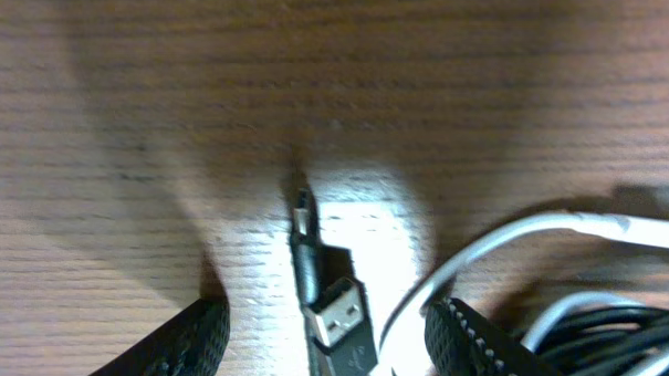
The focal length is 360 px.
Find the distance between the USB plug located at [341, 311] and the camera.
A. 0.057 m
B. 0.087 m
B
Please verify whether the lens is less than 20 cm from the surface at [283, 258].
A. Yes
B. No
A
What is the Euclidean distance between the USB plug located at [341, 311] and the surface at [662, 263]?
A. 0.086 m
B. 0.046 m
A
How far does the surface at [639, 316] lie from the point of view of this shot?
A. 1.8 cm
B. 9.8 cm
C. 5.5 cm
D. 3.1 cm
B
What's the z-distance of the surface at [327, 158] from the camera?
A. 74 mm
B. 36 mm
A
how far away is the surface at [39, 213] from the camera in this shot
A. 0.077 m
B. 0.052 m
A
